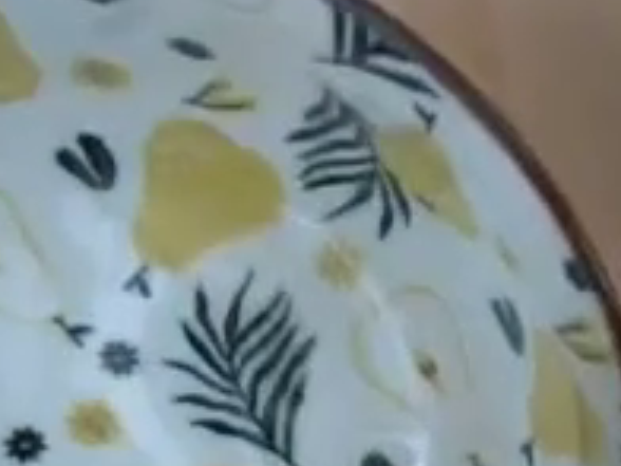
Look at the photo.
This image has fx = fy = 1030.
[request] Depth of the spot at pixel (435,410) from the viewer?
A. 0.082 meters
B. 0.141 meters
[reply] B. 0.141 meters
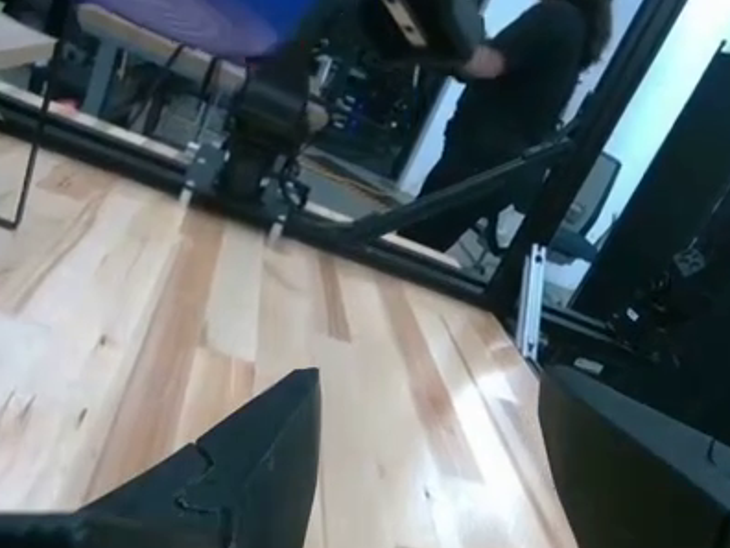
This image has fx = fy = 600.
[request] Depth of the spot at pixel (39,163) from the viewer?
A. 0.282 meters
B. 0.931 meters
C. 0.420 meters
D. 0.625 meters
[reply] D. 0.625 meters
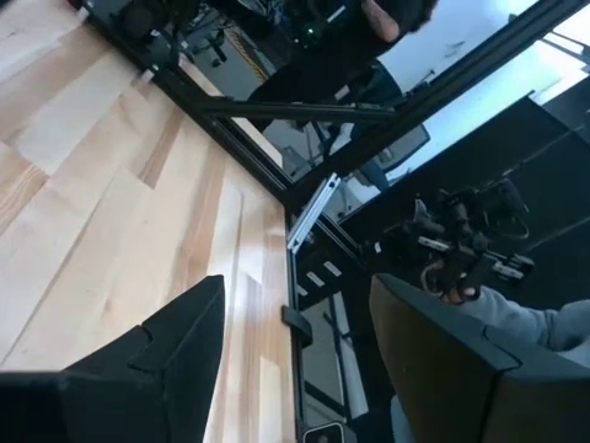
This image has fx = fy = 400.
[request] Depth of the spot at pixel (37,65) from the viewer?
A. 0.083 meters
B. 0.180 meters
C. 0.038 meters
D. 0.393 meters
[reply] D. 0.393 meters
